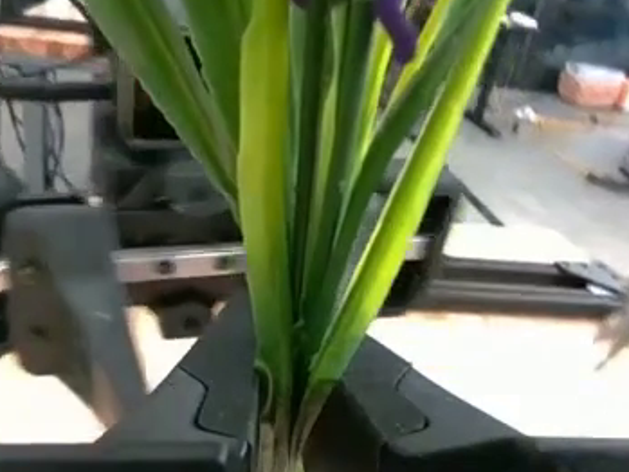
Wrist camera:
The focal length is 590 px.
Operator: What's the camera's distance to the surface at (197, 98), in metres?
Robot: 0.076
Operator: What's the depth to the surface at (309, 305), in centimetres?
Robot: 8.2
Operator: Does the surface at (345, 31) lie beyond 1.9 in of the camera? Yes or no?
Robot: yes
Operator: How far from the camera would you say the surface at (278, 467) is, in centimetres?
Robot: 8.6
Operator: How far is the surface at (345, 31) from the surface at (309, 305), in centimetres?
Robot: 3.6
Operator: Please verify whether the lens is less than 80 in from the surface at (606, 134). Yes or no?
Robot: no
